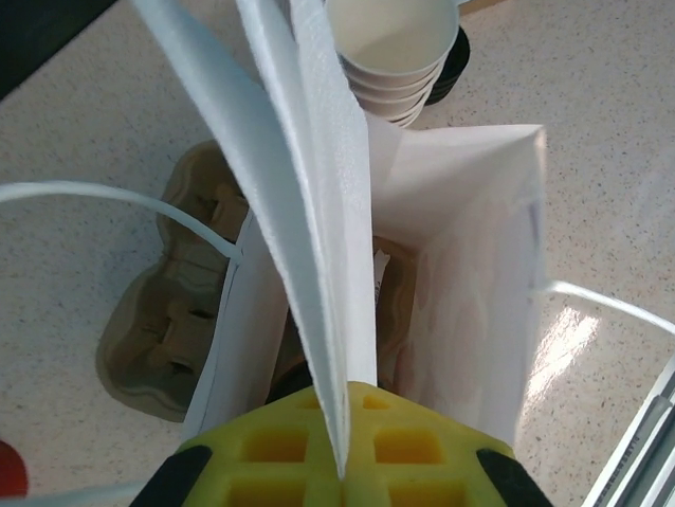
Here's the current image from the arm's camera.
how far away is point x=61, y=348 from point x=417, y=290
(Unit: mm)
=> 334 millimeters
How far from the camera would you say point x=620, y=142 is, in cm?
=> 45.4 centimeters
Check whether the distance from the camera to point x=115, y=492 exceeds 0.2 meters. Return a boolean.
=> true
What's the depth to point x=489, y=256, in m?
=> 0.203 meters
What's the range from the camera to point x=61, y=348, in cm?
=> 38.4 centimeters
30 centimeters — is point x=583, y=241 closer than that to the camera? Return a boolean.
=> false
